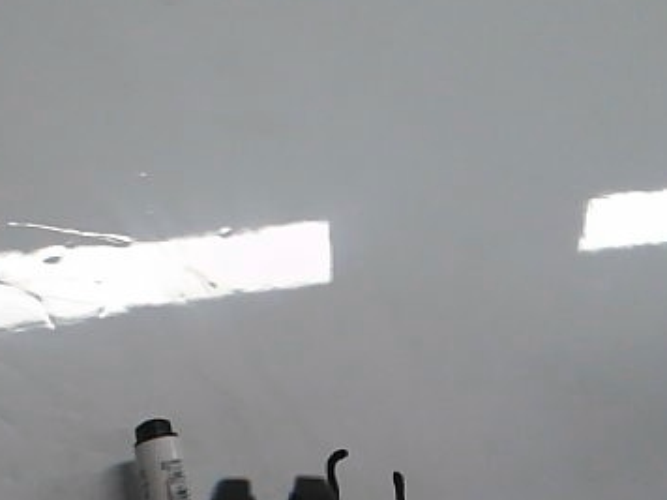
[request] Is the camera more than 10 cm away from the spot at pixel (175, 308)?
[reply] yes
[request] What's the camera depth reading for the spot at pixel (587, 416)? I need it in cm. Use a full sentence.
[reply] The distance from the camera to the spot at pixel (587, 416) comes out to 43.2 cm.
[request] Along the viewing direction, how far away is the spot at pixel (141, 190)? I need it in cm. Use a full sentence.
[reply] The camera is separated from the spot at pixel (141, 190) by 37.9 cm.
[request] Now find how far the spot at pixel (175, 308) is from the spot at pixel (371, 382). I need it in cm. Use a full sentence.
[reply] The spot at pixel (371, 382) and the spot at pixel (175, 308) are 8.9 cm apart.
[request] Estimate the camera's range to the spot at pixel (570, 154). I need it in cm. Use a full sentence.
[reply] The distance from the camera to the spot at pixel (570, 154) comes out to 50.3 cm.
[request] The spot at pixel (371, 382) — depth? I need it in cm. Use a full sentence.
[reply] The distance between the lens and the spot at pixel (371, 382) is 38.9 cm.
[request] How far off is the spot at pixel (437, 377) from whoever took this picture? I need it in cm. Use a full sentence.
[reply] The depth at the spot at pixel (437, 377) is 40.4 cm.
[request] What's the camera's distance to the spot at pixel (154, 225)? I need it in cm. Use a full sentence.
[reply] Seen from the camera, the spot at pixel (154, 225) lies at a depth of 37.5 cm.
